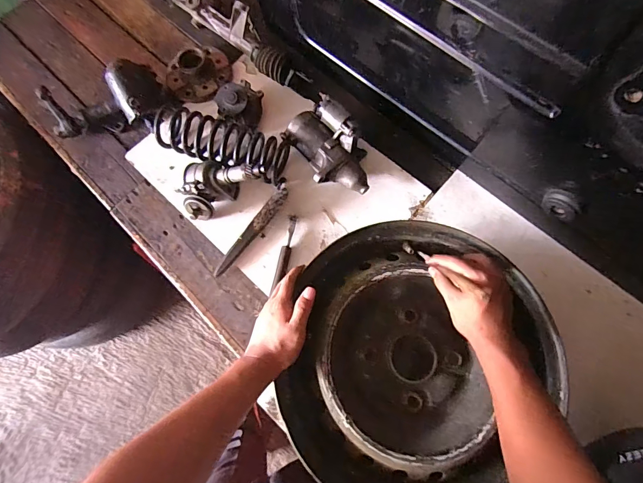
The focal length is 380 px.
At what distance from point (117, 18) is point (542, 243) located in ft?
3.456

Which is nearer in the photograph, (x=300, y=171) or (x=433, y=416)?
(x=433, y=416)

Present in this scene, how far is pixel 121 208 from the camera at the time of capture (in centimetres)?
75.8

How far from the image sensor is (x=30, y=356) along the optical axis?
4.299ft

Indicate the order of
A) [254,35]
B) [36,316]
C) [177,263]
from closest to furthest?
[177,263], [254,35], [36,316]

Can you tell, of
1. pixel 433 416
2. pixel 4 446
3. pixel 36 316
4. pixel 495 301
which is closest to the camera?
pixel 495 301

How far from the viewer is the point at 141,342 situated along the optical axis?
4.387 ft

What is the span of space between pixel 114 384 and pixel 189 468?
1.141m

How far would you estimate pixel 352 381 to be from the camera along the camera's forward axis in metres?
0.518

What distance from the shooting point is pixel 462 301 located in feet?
1.549

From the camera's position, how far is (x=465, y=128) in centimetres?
75.0

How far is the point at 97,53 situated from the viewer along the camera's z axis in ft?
2.889

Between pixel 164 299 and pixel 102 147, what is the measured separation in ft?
2.245

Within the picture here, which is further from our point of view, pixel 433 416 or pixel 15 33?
pixel 15 33

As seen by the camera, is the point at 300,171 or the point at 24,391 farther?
the point at 24,391

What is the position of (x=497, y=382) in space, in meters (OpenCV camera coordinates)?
(0.193, 0.154, 0.427)

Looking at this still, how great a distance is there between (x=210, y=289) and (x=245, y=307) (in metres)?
0.076

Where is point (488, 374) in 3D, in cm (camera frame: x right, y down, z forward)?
(18.9, 14.9, 43.9)

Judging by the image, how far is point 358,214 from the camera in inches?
29.24

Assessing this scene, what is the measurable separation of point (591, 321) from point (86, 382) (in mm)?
1462

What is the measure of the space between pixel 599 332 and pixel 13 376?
1.687 metres

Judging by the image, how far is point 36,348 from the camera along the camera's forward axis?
1303 mm

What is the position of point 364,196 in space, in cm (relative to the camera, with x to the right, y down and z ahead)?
(8.5, -9.0, 74.5)
